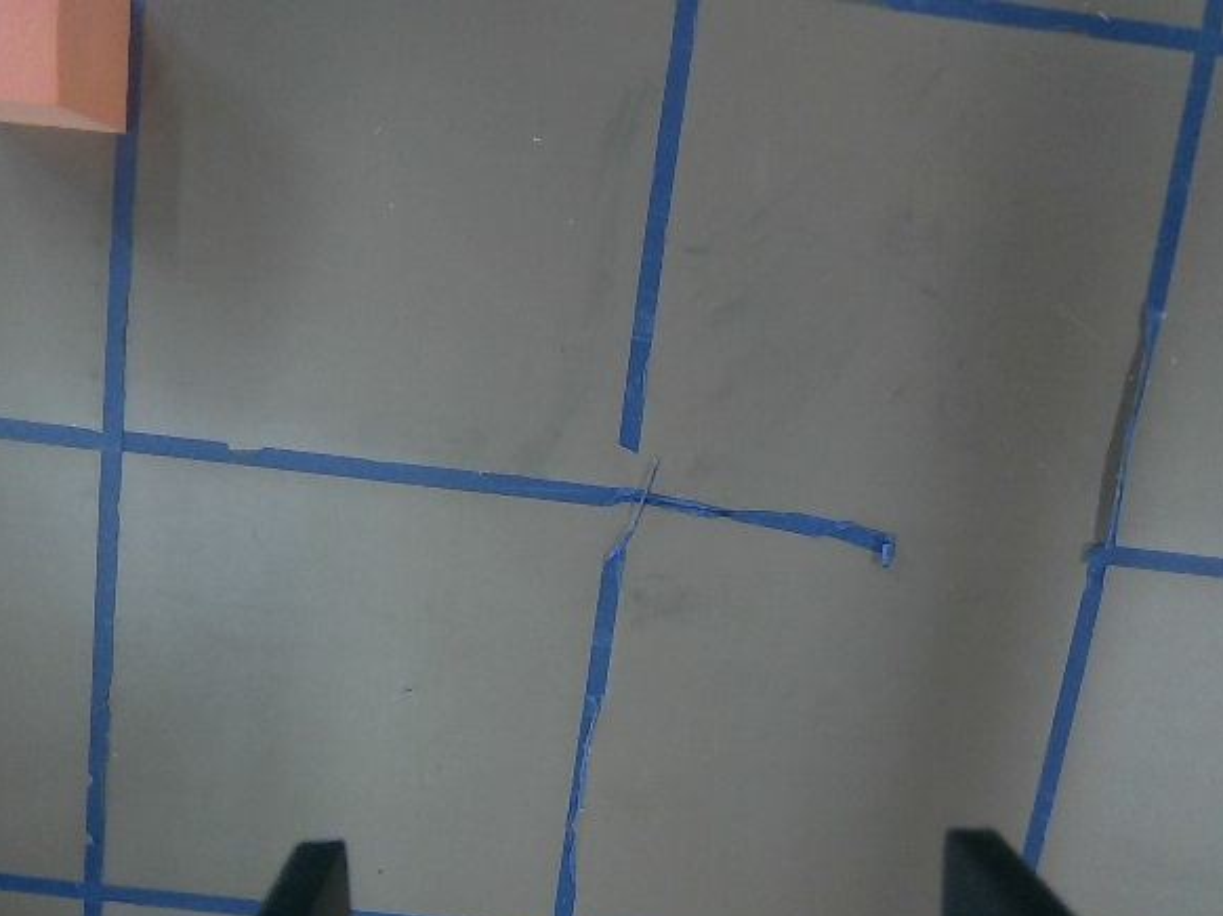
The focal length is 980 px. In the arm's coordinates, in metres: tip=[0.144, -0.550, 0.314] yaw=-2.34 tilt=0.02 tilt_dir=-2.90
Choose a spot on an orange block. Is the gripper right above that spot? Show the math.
Orange block: pixel (13, 61)
Where the gripper would land: (585, 551)
Error right in the image: about -0.221 m
Error up in the image: about 0.209 m
Image right, in the arm's axes = (cos(yaw), sin(yaw)) = (cos(-2.34), sin(-2.34)) = (-0.696, -0.718)
Image up, in the arm's axes = (-sin(yaw), cos(yaw)) = (0.718, -0.696)
Move = error right * image right + error up * image up = -0.221 * (-0.696, -0.718) + 0.209 * (0.718, -0.696) = (0.304, 0.013) m
Target = tip + move = (0.144, -0.550) + (0.304, 0.013) = (0.448, -0.537) m
Length of the move = sqrt(0.304^2 + 0.013^2) = 0.304 m
Lined up (within 0.02 m)? 0.304 >= 0.02, so no
